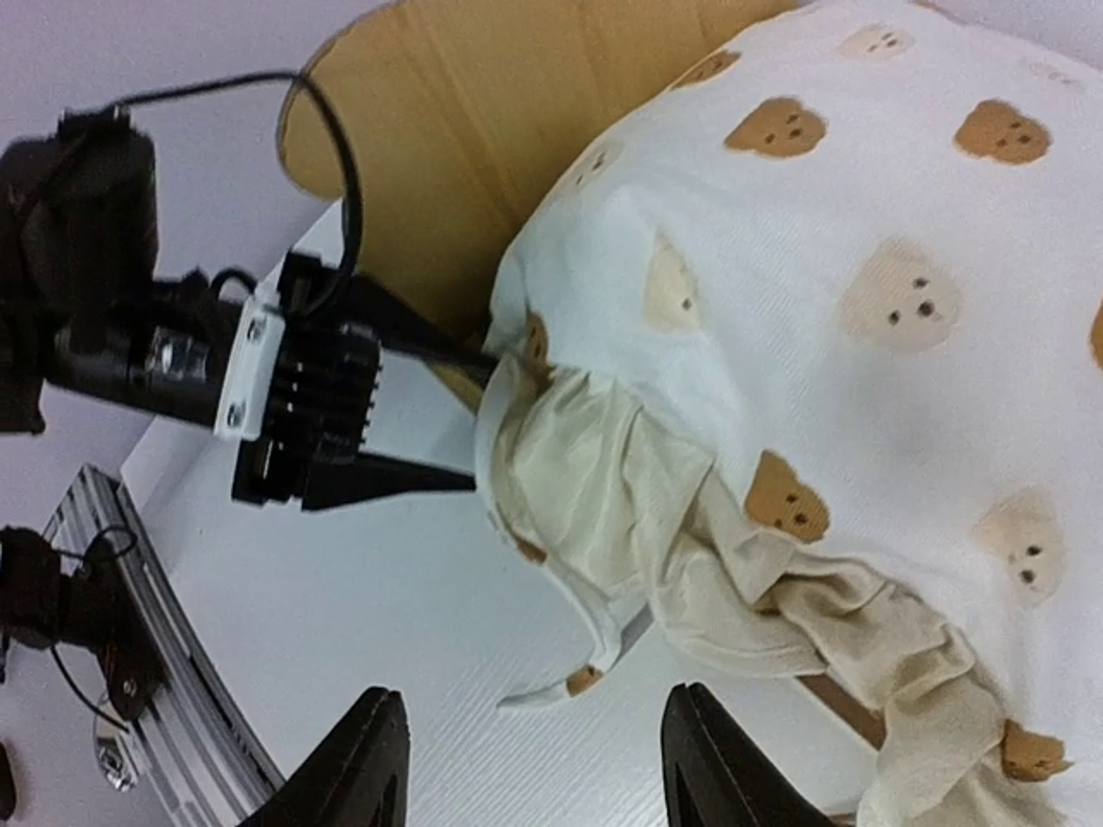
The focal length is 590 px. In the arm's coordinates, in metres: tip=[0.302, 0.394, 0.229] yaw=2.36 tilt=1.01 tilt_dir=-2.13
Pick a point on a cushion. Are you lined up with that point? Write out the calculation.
Cushion: at (862, 259)
Spot straight below the gripper: (682, 708)
Error right in the picture ≈ 0.091 m
Error up in the picture ≈ 0.111 m
Picture right, in the arm's axes = (cos(yaw), sin(yaw)) = (cos(2.36), sin(2.36)) = (-0.710, 0.704)
Picture up, in the arm's axes = (-sin(yaw), cos(yaw)) = (-0.704, -0.710)
Move = error right × picture right + error up × picture up = 0.091 × (-0.710, 0.704) + 0.111 × (-0.704, -0.710) = (-0.143, -0.015) m
New position = tip + move = (0.302, 0.394) + (-0.143, -0.015) = (0.159, 0.379) m
Distance to move = √((-0.143)² + (-0.015)²) = 0.144 m
Lined up (within 0.02 m)? 0.144 ≥ 0.02, so no
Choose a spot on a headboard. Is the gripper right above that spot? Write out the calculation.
Headboard: at (467, 104)
Spot straight below the gripper: (682, 708)
Error right in the picture ≈ -0.039 m
Error up in the picture ≈ 0.248 m
Picture right, in the arm's axes = (cos(yaw), sin(yaw)) = (cos(2.36), sin(2.36)) = (-0.710, 0.704)
Picture up, in the arm's axes = (-sin(yaw), cos(yaw)) = (-0.704, -0.710)
Move = error right × picture right + error up × picture up = -0.039 × (-0.710, 0.704) + 0.248 × (-0.704, -0.710) = (-0.147, -0.204) m
New position = tip + move = (0.302, 0.394) + (-0.147, -0.204) = (0.155, 0.190) m
Distance to move = √((-0.147)² + (-0.204)²) = 0.251 m
Lined up (within 0.02 m)? 0.251 ≥ 0.02, so no
